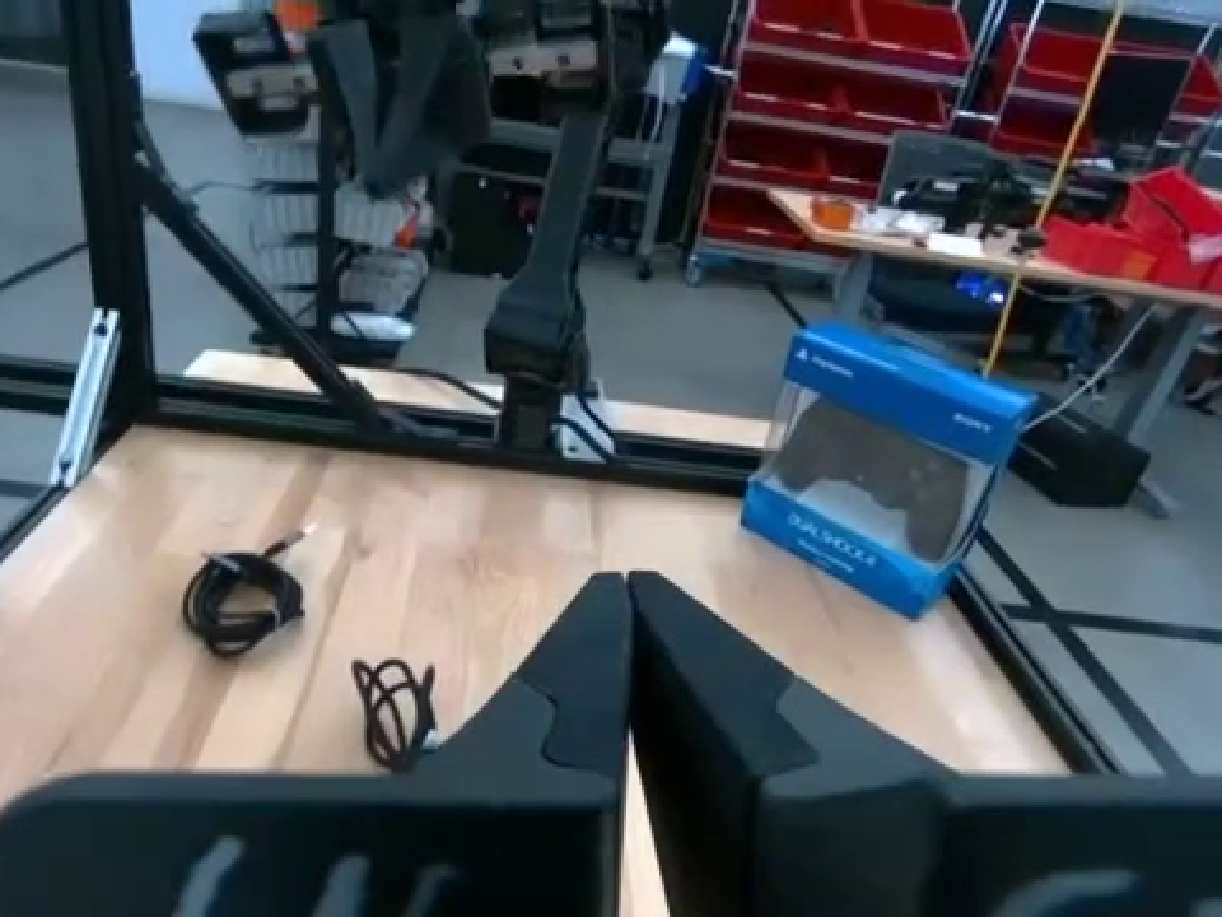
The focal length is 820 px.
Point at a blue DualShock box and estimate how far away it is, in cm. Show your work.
Location: (882, 485)
Edge pixels: (833, 573), (921, 353)
Span in the image = √((921 − 833)² + (573 − 353)²) = 237 px
Real span ≈ 19.0 cm
Depth = focal length × real span ÷ span in the image = 820 × 19.0 ÷ 237 = 65.7 cm
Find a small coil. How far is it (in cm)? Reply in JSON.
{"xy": [245, 599], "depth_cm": 55.1}
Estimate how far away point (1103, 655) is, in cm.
200.1
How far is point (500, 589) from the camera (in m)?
0.61
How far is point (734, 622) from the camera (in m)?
0.61
